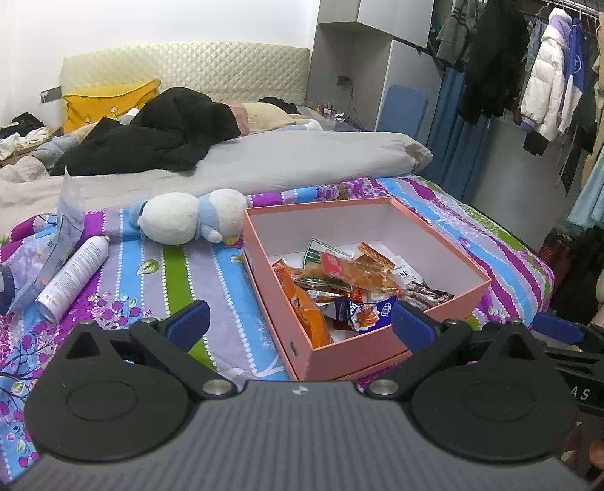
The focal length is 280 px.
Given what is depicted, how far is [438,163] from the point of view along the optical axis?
2.365 meters

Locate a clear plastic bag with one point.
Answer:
[66,223]

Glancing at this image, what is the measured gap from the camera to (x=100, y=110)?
1233 mm

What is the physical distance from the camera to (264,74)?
1765 mm

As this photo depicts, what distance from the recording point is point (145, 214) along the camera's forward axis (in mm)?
490

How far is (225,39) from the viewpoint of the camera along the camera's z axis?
1.551 metres

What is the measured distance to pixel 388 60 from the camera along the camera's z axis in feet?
5.556

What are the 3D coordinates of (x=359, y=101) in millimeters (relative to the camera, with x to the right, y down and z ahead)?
(465, -1089, 2064)

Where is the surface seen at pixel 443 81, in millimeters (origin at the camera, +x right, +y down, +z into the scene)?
(1276, -1399, 2018)

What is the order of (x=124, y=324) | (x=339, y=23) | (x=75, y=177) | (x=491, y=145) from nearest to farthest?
(x=124, y=324) < (x=75, y=177) < (x=339, y=23) < (x=491, y=145)

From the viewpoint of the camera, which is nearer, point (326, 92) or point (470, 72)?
point (470, 72)

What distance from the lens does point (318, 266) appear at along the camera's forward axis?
53.2cm

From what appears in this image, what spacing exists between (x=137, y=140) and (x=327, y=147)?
0.647 metres

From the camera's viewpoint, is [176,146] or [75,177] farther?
[176,146]

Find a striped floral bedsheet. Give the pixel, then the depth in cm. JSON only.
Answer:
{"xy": [211, 279], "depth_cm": 48.5}

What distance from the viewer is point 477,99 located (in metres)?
1.218

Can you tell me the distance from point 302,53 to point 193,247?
1887 millimetres

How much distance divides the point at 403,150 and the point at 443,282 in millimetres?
761

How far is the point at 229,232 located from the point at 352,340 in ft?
1.159
